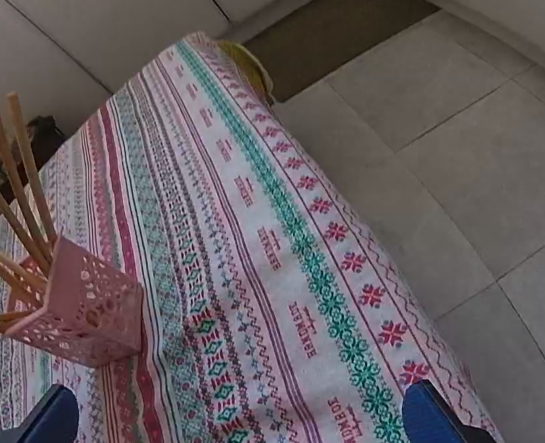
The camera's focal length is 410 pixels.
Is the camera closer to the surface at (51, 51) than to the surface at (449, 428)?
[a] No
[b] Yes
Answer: [a]
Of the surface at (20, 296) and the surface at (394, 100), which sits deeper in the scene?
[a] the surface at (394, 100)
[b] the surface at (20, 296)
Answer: [a]
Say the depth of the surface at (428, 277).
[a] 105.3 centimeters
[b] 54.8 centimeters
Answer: [b]
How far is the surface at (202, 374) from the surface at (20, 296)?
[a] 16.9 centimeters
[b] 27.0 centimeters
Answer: [a]
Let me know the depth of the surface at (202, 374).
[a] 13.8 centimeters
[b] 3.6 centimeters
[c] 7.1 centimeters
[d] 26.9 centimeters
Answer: [d]
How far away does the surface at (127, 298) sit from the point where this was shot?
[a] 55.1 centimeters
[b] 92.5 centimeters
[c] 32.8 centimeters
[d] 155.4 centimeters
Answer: [c]
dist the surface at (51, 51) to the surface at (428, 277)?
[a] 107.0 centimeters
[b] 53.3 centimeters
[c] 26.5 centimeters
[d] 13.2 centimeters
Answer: [a]
